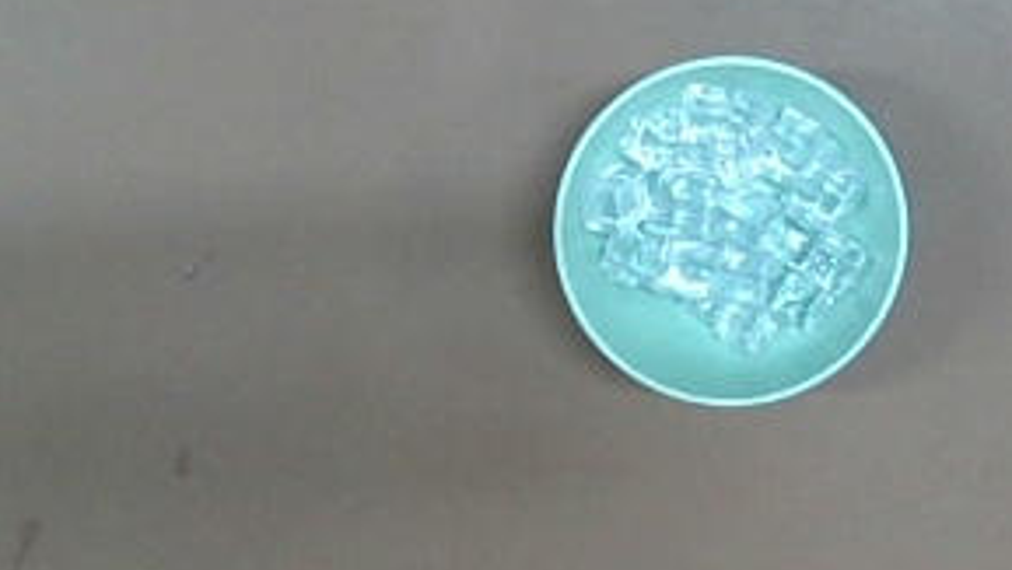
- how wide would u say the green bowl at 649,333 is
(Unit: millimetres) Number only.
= 136
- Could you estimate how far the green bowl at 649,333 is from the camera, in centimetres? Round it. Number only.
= 55
